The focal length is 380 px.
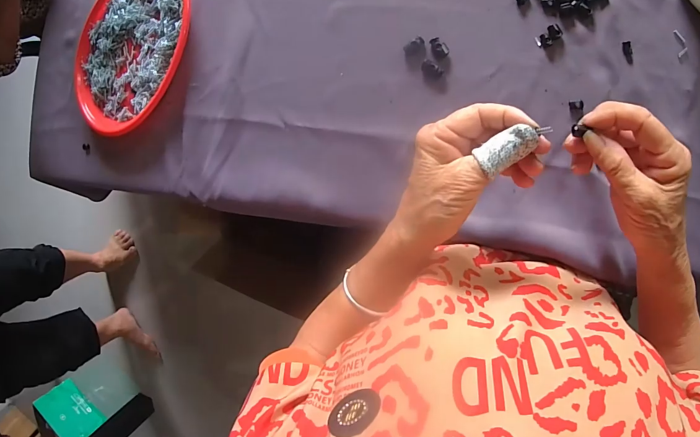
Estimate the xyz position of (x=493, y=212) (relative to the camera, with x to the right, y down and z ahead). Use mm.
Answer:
(133, -7, 336)

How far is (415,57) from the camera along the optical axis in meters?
0.34

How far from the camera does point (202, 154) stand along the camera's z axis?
41.7 centimetres

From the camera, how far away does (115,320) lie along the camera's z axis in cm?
110.9

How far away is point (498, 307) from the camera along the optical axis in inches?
10.31

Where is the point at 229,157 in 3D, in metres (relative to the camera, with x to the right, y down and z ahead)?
(-0.136, -0.068, 0.409)

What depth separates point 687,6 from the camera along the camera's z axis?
234 millimetres

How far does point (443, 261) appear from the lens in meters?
0.31

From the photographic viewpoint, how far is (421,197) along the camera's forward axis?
0.850ft

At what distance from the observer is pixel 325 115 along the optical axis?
37.3 cm

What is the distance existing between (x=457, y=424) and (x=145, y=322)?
4.292ft

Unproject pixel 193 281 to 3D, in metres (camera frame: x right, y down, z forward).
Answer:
(-0.484, 0.183, 1.088)

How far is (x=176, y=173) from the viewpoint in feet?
1.41

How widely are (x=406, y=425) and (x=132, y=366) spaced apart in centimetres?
153.4

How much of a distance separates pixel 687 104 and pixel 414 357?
363 millimetres
